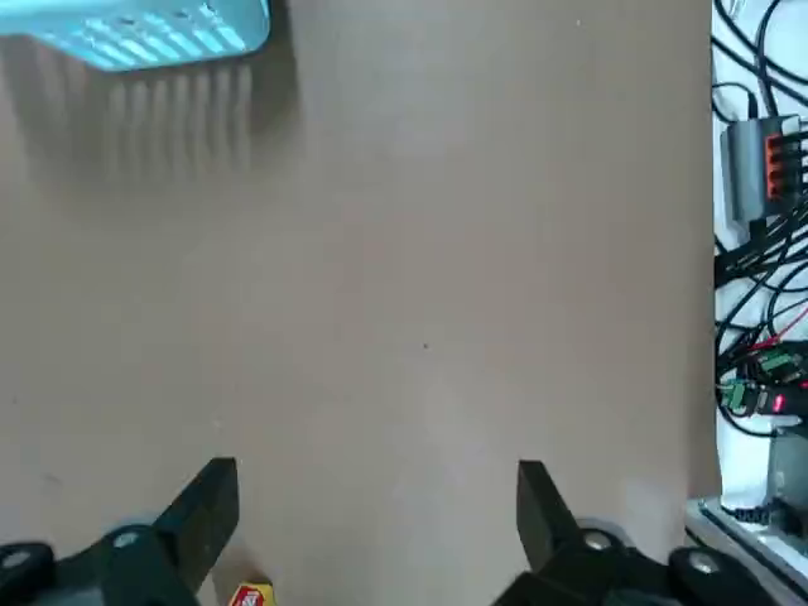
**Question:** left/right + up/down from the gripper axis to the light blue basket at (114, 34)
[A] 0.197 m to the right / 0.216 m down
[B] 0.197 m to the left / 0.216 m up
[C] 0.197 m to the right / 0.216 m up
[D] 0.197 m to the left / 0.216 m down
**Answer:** [B]

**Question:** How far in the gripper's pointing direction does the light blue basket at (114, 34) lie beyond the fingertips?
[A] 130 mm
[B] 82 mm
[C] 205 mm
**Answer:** [C]

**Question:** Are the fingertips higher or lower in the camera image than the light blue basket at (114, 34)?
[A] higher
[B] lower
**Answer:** [B]

